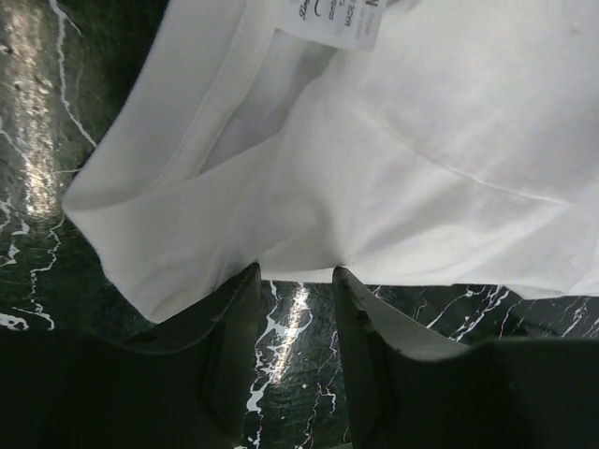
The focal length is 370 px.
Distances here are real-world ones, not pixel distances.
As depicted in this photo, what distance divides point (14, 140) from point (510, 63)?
181 millimetres

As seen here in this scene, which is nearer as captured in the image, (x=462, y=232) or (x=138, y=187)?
(x=138, y=187)

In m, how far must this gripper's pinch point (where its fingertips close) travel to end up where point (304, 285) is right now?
0.029

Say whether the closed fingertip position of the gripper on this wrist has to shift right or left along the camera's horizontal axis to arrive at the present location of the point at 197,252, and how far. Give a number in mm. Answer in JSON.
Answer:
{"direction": "left", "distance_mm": 37}

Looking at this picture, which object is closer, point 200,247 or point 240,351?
point 240,351

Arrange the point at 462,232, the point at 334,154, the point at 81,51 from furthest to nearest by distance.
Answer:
the point at 462,232
the point at 334,154
the point at 81,51

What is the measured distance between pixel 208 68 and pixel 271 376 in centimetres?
16.4

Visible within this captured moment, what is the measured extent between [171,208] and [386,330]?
0.083 m

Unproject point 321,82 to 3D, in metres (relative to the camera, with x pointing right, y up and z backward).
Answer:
(0.007, 0.050, -0.126)

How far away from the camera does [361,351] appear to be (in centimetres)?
8.6

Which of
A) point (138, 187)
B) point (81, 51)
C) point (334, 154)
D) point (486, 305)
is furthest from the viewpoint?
point (486, 305)

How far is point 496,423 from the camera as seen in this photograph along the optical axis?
35 mm

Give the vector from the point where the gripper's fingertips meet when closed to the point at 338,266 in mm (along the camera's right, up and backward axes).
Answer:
(19, 2, -15)

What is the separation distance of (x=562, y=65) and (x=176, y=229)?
180 millimetres

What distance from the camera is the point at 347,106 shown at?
0.133 meters

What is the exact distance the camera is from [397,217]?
0.549ft

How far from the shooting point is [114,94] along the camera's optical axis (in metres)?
0.106

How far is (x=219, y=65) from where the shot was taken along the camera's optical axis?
0.345 feet

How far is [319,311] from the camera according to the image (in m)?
0.190

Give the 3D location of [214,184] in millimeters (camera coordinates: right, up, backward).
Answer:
(-31, 15, -130)

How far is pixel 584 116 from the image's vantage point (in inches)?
7.14

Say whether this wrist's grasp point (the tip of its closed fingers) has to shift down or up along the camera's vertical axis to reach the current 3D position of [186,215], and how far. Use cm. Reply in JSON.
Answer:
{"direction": "up", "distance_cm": 2.4}

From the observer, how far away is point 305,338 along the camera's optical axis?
19.7cm

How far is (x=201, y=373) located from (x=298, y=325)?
12.9 centimetres

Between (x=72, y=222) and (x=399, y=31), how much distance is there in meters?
0.127

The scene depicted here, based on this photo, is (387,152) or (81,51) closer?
(81,51)

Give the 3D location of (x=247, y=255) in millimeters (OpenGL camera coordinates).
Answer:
(-22, -12, -153)
